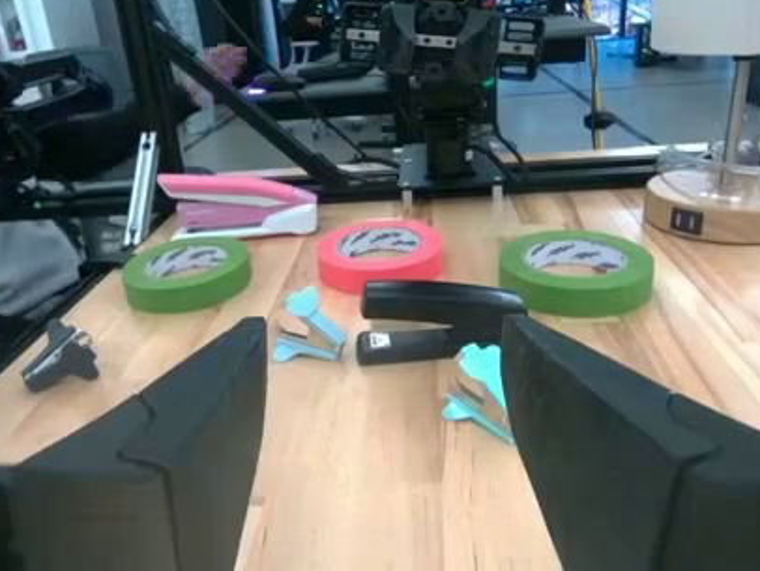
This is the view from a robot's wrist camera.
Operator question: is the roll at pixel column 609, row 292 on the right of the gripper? Yes.
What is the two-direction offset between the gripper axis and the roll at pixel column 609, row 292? 19.6 cm to the right, then 14.2 cm down.
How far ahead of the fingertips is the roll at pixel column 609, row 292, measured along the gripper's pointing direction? 31.3 cm.
